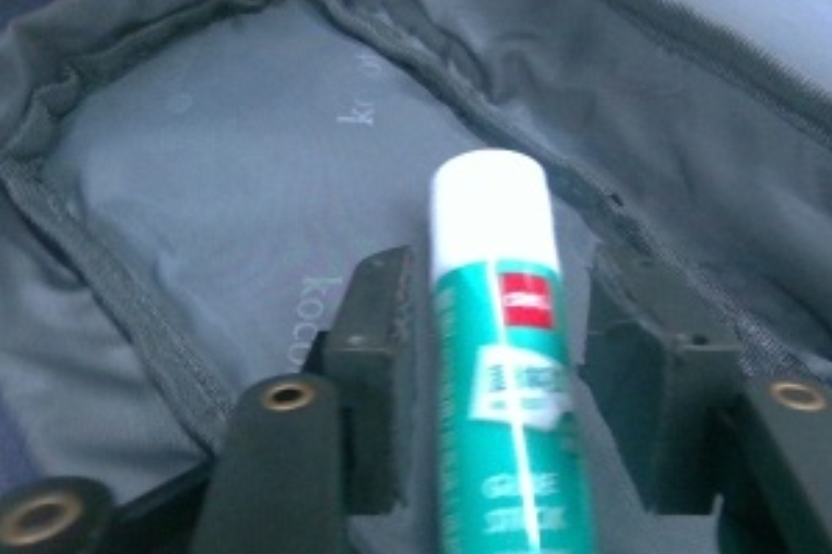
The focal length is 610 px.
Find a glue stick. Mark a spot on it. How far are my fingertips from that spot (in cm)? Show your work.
Where the fingertips would meet: pixel (500, 307), depth ≈ 11.2 cm
Glue stick: pixel (516, 510), depth ≈ 7.7 cm
Ahead = object depth - fingertip depth = 7.7 - 11.2 = -3.5 cm
Right of the fingertips ≈ -0.1 cm
Down from the fingertips ≈ 2.4 cm
Straight-line distance = √(ahead² + right² + down²) = √((-3.5)² + (-0.1)² + 2.4²) = 4.2 cm
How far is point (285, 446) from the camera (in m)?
0.061
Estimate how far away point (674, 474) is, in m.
0.074
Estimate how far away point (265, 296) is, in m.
0.133
